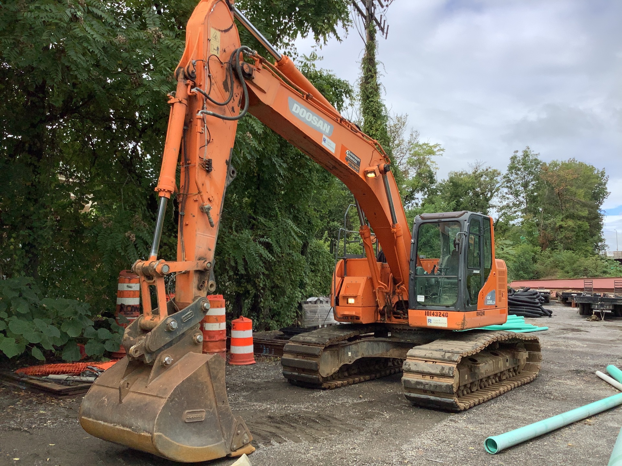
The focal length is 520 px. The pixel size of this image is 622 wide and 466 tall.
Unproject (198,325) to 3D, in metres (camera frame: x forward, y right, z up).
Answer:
(4.55, -0.99, -0.81)

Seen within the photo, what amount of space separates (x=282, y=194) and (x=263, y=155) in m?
1.53

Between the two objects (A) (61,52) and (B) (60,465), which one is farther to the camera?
(A) (61,52)

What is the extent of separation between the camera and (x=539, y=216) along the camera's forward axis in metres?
49.3

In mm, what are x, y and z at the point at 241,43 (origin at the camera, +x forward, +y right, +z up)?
(8828, -1178, 3216)

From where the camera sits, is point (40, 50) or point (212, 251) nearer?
point (212, 251)

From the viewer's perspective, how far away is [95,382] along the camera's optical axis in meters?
4.44

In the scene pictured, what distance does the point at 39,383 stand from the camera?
256 inches

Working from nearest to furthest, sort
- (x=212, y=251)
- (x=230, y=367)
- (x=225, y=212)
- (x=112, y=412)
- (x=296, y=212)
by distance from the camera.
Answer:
1. (x=112, y=412)
2. (x=212, y=251)
3. (x=230, y=367)
4. (x=225, y=212)
5. (x=296, y=212)

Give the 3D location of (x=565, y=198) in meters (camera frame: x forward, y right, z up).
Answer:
(49.38, 24.10, 3.27)

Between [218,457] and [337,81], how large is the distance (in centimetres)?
1134

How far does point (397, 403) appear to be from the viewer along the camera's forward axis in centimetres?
693

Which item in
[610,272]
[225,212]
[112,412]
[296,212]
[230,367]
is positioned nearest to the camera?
[112,412]

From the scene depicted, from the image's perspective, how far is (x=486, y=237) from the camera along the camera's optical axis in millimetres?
7926

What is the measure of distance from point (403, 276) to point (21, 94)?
6.75 m

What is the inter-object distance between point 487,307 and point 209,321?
429cm

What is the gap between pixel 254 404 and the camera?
6.48 metres

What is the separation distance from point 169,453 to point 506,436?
3161mm

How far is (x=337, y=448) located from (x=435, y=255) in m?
3.74

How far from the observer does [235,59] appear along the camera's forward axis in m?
5.42

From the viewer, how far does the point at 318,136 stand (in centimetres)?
655

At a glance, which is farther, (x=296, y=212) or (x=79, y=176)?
(x=296, y=212)

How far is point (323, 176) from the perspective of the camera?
12.9 metres
